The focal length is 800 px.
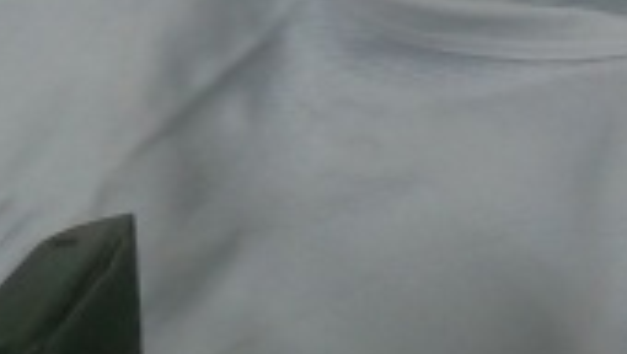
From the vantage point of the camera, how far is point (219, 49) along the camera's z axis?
0.669 ft

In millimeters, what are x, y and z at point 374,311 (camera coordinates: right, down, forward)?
(13, 29, 170)

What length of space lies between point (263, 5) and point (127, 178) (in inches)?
2.37

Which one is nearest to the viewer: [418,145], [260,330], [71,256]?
[71,256]

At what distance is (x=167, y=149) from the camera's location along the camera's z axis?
190 mm

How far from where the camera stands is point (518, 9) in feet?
0.71

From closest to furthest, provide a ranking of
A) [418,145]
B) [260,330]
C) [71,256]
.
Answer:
[71,256], [260,330], [418,145]

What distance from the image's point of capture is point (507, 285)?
0.17 meters

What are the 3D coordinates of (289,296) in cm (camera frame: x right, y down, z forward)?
(-0.5, 2.6, 17.2)

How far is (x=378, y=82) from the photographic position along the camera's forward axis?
20.6 cm

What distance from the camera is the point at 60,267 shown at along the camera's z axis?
81 mm

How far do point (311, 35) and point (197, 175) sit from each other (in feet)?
0.17

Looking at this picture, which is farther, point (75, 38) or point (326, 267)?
point (75, 38)

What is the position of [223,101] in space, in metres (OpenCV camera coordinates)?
(-0.022, -0.018, 0.199)

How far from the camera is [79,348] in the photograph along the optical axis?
0.07 meters

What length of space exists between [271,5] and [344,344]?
9.4 cm

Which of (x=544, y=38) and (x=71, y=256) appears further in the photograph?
(x=544, y=38)

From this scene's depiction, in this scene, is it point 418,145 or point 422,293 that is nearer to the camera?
point 422,293

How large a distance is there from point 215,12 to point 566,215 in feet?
0.33

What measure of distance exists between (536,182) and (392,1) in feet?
0.20

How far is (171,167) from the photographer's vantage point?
0.617ft

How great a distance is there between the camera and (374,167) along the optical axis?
0.19 meters
